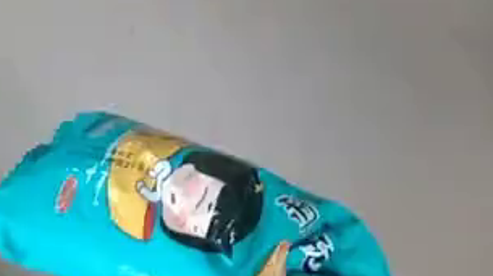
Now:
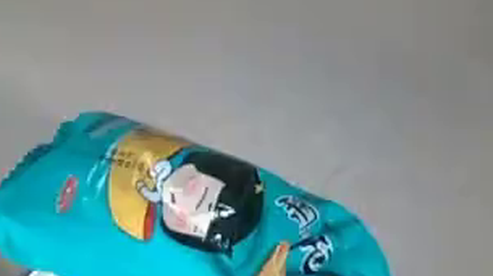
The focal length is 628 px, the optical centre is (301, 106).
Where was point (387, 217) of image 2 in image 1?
[322, 185]
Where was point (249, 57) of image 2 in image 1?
out of view
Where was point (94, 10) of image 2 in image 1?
out of view
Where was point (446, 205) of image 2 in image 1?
[384, 191]
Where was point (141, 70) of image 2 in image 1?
out of view
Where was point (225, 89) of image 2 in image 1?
out of view
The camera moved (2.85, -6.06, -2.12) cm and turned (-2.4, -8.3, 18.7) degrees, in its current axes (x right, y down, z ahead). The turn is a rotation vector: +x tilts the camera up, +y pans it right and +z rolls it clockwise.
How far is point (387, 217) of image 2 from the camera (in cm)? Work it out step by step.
Same point in image 1: (322, 185)
Lens distortion: small
Corrected for the turn = (322, 185) rotated by (2.4, 8.3, -18.7) degrees = (433, 134)
Shift in y = 134 - 217 = -83 px
Pixels from centre = 134 - 106 = 28 px
Depth = (focal length · move down - pixels from centre · move ahead) / shift = (628 · (-6.06) - 28 · (-2.12)) / (-83) = (-3805.68 - (-59.36)) / (-83) = -3746.32 / (-83) = 45.1 cm
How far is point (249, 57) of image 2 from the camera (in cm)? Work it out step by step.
Same point in image 1: out of view, so can't triangulate
Estimated depth ≈ 40.8 cm
